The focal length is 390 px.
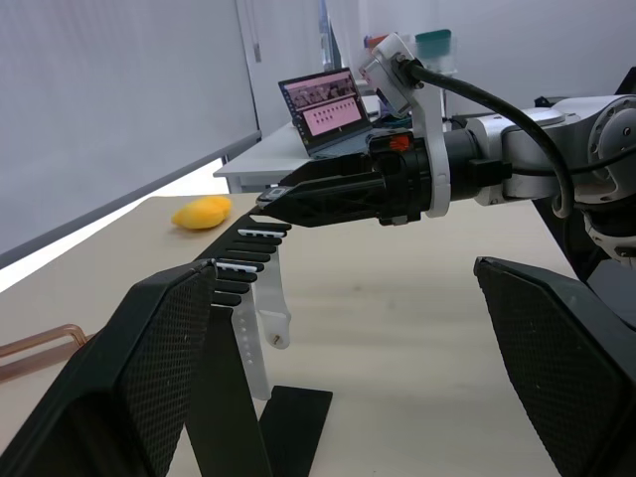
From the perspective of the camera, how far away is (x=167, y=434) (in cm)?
7.1

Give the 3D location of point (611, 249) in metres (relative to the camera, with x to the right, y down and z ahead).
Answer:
(0.222, 0.010, 0.286)

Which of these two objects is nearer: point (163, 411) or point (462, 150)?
point (163, 411)

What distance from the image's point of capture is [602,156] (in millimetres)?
235

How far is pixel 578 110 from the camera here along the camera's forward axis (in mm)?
245

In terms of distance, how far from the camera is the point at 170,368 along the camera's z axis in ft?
0.24

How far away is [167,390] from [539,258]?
498 mm

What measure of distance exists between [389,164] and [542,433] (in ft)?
0.61

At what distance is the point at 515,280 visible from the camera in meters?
0.08

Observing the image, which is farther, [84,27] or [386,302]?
[84,27]

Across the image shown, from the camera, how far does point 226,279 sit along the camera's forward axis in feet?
0.64

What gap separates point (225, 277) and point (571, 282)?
0.16 meters

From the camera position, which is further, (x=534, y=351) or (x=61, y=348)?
(x=61, y=348)

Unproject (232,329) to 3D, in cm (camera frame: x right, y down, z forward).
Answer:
(-3.7, 4.1, 17.3)

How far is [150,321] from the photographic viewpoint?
66mm

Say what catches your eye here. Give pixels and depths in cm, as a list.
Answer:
- straps (246, 339): 20.7 cm

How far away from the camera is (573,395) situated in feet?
0.21

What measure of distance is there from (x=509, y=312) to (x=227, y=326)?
120mm
